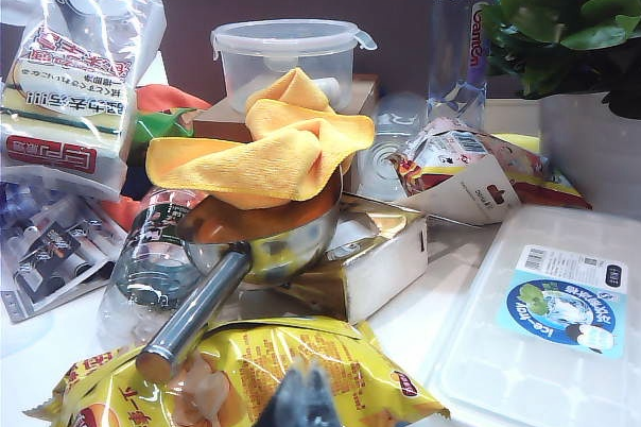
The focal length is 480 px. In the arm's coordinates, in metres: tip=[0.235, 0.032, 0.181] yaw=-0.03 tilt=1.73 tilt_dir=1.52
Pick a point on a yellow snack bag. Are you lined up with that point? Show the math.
Yellow snack bag: pixel (243, 385)
Where the gripper would land, going straight down: below the image
Offset right in the image ~ -0.055 m
Offset up in the image ~ 0.109 m
Image right, in the arm's axes = (cos(yaw), sin(yaw)) = (cos(-0.03), sin(-0.03)) = (1.000, -0.030)
Image up, in the arm's axes = (-sin(yaw), cos(yaw)) = (0.030, 1.000)
Move = offset right * image right + offset up * image up = -0.055 * (1.000, -0.030) + 0.109 * (0.030, 1.000) = (-0.052, 0.111) m
Goal = tip + move = (0.235, 0.032) + (-0.052, 0.111) = (0.183, 0.143) m
Distance to move = sqrt((-0.052)**2 + 0.111**2) = 0.123 m
Lined up (within 0.02 m)? 0.123 >= 0.02, so no
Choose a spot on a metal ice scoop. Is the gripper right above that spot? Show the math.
Metal ice scoop: pixel (264, 240)
Where the gripper would land, going straight down: below the image
Offset right in the image ~ -0.054 m
Offset up in the image ~ 0.194 m
Image right, in the arm's axes = (cos(yaw), sin(yaw)) = (cos(-0.03), sin(-0.03)) = (1.000, -0.030)
Image up, in the arm's axes = (-sin(yaw), cos(yaw)) = (0.030, 1.000)
Move = offset right * image right + offset up * image up = -0.054 * (1.000, -0.030) + 0.194 * (0.030, 1.000) = (-0.048, 0.196) m
Goal = tip + move = (0.235, 0.032) + (-0.048, 0.196) = (0.187, 0.228) m
Distance to move = sqrt((-0.048)**2 + 0.196**2) = 0.202 m
Lined up (within 0.02 m)? 0.202 >= 0.02, so no
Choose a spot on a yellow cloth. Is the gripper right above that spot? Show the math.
Yellow cloth: pixel (264, 150)
Where the gripper would land, going straight down: below the image
Offset right in the image ~ -0.065 m
Offset up in the image ~ 0.285 m
Image right, in the arm's axes = (cos(yaw), sin(yaw)) = (cos(-0.03), sin(-0.03)) = (1.000, -0.030)
Image up, in the arm's axes = (-sin(yaw), cos(yaw)) = (0.030, 1.000)
Move = offset right * image right + offset up * image up = -0.065 * (1.000, -0.030) + 0.285 * (0.030, 1.000) = (-0.056, 0.287) m
Goal = tip + move = (0.235, 0.032) + (-0.056, 0.287) = (0.179, 0.319) m
Distance to move = sqrt((-0.056)**2 + 0.287**2) = 0.292 m
Lined up (within 0.02 m)? 0.292 >= 0.02, so no
